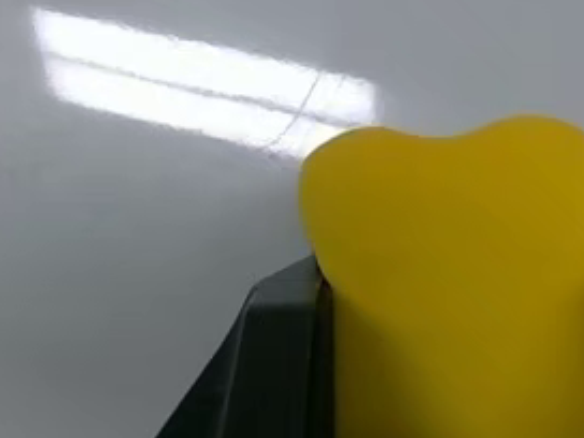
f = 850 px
What's the camera's distance to pixel <563, 190>? Reply in plain English.
Answer:
Somewhere near 9.1 cm.
What's the camera's distance to pixel <63, 9>? Reply in plain English.
Answer:
Somewhere near 14.3 cm.
What's the camera's distance to pixel <344, 153>? Reply in plain English.
Answer:
Somewhere near 9.5 cm.
